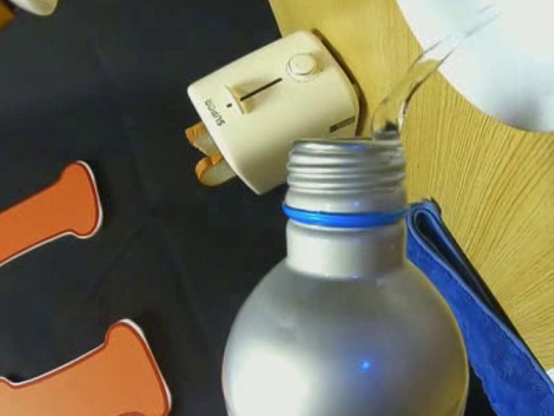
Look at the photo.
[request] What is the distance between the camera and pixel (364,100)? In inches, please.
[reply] 15.7 in or so.
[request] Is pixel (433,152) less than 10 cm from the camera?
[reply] Nope
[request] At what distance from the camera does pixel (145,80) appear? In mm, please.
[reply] Maybe 577 mm.
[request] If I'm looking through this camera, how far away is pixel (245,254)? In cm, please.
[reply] Maybe 56.0 cm.
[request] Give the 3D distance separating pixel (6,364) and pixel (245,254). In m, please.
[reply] ~0.399 m
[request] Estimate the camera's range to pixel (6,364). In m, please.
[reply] Roughly 0.514 m.
